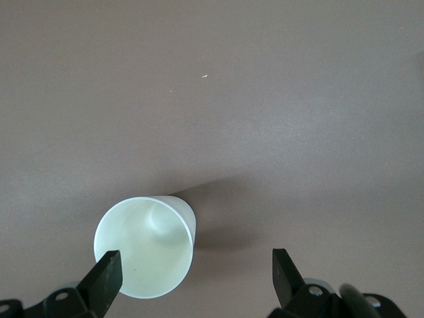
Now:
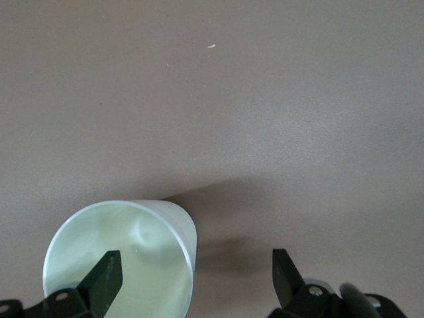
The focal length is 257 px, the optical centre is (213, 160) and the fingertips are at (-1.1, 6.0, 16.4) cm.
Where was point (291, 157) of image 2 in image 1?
[279, 157]
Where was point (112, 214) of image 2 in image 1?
[133, 206]
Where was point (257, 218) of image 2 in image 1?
[250, 207]
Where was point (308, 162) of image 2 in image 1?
[296, 160]
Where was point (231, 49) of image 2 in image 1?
[220, 78]
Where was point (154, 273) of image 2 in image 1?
[164, 250]
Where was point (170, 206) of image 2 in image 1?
[177, 200]
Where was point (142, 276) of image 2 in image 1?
[156, 251]
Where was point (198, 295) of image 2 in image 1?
[197, 266]
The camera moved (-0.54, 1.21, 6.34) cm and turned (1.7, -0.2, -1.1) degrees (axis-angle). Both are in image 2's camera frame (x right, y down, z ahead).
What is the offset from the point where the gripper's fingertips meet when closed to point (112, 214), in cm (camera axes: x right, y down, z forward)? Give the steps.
Match in image 1: (133, 206)
Lens distortion: small
Corrected for the turn = (133, 206) rotated by (-1.7, 0.2, 1.1) degrees = (133, 212)
Shift in x = 133 - 112 = 21 px
Pixels from centre = 133 - 213 = -80 px
Depth = (focal length * move right - pixels from centre * move ahead) / shift = (257 * (-0.54) - (-80) * 6.34) / 21 = (-138.78 - (-507.2)) / 21 = 368.42 / 21 = 17.5 cm
Right of the camera = (x - centre x) * depth / focal length = (112 - 213) * 17.5 / 257 = -6.9 cm
Down from the camera = (y - centre y) * depth / focal length = (214 - 160) * 17.5 / 257 = 3.7 cm
From the fingertips = (right, down, depth) - fingertips = (-6.9, 3.7, 17.5) - (-1.1, 6.0, 16.4) = (-5.8, -2.3, 1.1) cm
Between the fingers? no
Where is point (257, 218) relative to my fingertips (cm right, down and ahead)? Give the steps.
Match in image 1: (250, 207)
Lens distortion: small
Corrected for the turn = (250, 207) rotated by (-1.7, 0.2, 1.1) degrees = (250, 216)
Shift in x = 250 - 257 = -7 px, too small to triangulate
Depth ~ 19.9 cm
Right of the camera = (x - centre x) * depth / focal length = (257 - 213) * 19.9 / 257 = 3.4 cm
Down from the camera = (y - centre y) * depth / focal length = (218 - 160) * 19.9 / 257 = 4.5 cm
From the fingertips = (right, down, depth) - fingertips = (3.4, 4.5, 19.9) - (-1.1, 6.0, 16.4) = (4.5, -1.5, 3.5) cm
Between the fingers? no
